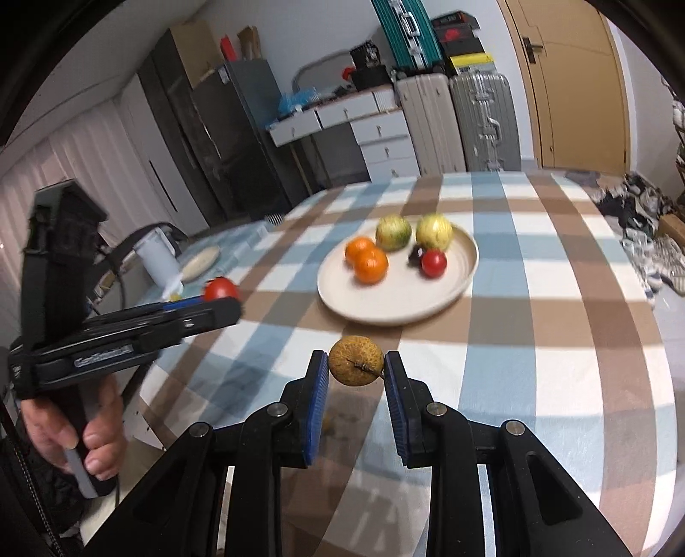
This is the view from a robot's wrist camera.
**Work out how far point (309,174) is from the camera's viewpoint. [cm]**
Roughly 236.0cm.

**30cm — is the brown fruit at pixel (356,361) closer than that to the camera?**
yes

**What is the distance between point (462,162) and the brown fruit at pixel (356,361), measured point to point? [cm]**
Roughly 207.0cm in a straight line.

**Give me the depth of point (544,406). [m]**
Approximately 0.158m.

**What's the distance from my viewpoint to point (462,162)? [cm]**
Roughly 170.7cm.

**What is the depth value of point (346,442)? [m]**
Its depth is about 0.197m.

